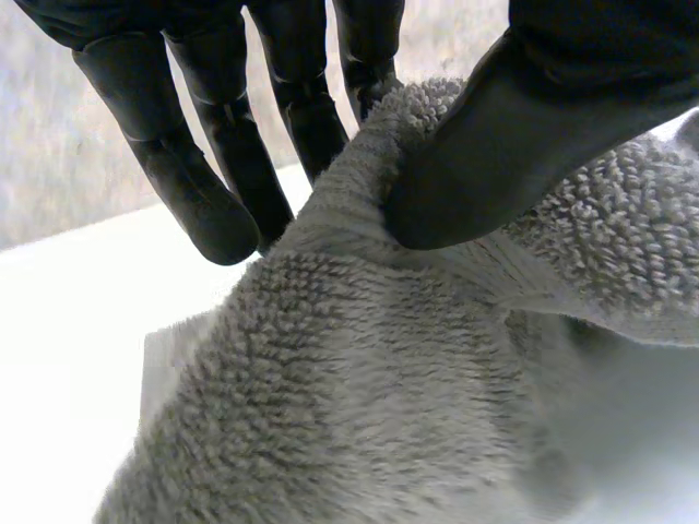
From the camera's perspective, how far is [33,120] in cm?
49.4

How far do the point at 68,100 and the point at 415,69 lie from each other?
543mm

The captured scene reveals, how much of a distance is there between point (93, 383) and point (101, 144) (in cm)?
37.2

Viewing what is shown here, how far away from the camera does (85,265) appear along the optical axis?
1.483ft

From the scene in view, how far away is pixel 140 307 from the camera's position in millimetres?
365

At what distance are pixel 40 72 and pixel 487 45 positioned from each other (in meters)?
0.748

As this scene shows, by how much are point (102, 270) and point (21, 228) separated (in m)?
0.178

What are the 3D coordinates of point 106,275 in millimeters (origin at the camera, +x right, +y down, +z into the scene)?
(-245, 10, 427)

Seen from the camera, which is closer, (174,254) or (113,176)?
(174,254)

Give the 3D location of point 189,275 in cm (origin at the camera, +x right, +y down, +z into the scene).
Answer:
(-15.2, 0.9, 40.5)

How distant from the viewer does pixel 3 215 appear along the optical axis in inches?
20.01

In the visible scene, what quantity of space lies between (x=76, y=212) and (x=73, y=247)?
0.071 m

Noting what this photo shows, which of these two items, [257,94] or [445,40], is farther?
[445,40]

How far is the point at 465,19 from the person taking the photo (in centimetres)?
78.8

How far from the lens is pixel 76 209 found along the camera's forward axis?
0.548 meters

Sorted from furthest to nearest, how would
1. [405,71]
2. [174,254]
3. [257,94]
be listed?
[405,71], [257,94], [174,254]

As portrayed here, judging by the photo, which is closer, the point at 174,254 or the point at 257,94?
the point at 174,254

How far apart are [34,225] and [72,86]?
0.578ft

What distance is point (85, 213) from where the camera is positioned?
555 mm

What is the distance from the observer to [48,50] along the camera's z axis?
0.480 metres

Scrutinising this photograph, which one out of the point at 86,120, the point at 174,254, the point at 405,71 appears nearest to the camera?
the point at 174,254

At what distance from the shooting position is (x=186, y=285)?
38.9 centimetres

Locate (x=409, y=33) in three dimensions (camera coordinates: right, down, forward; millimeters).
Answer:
(100, -399, 730)
